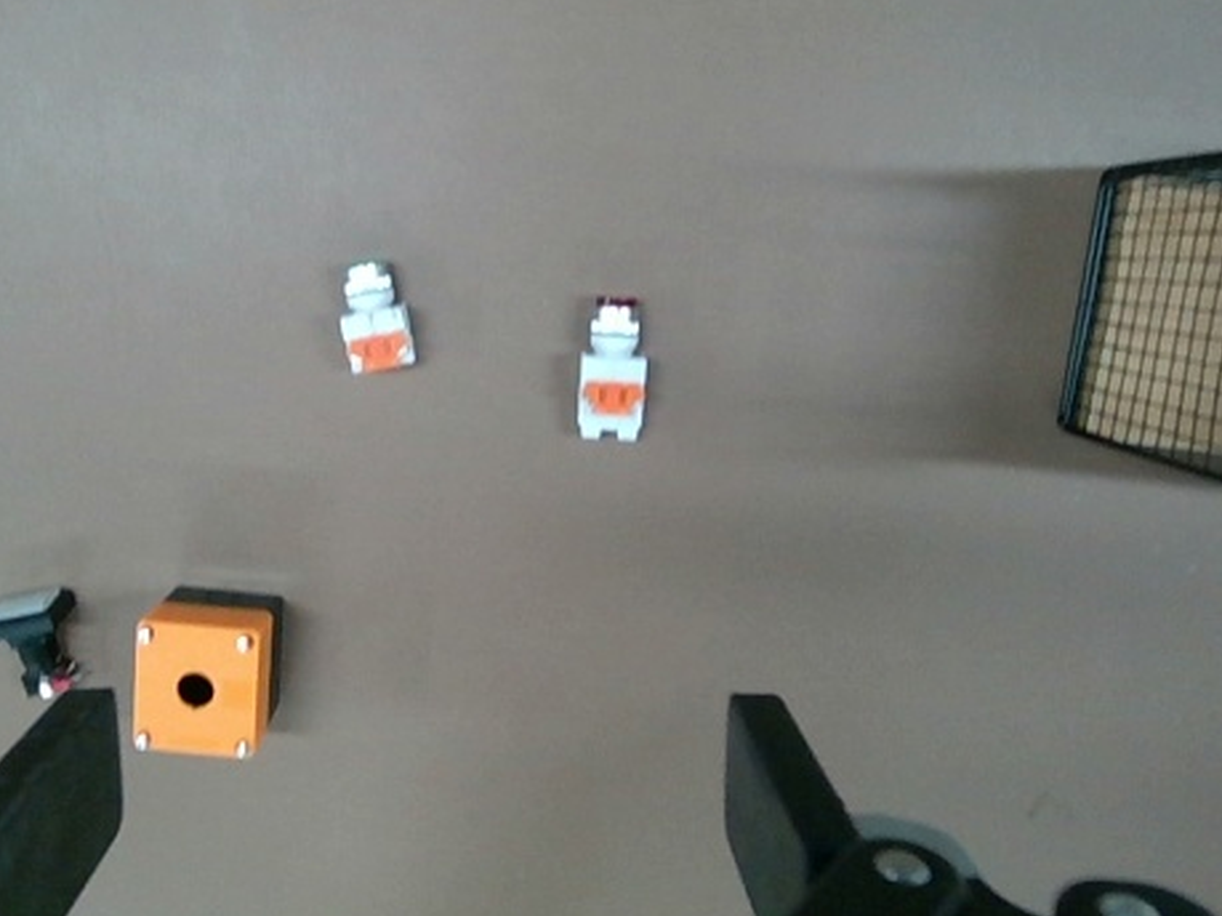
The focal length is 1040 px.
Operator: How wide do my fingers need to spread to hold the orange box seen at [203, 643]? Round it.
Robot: 8 cm.
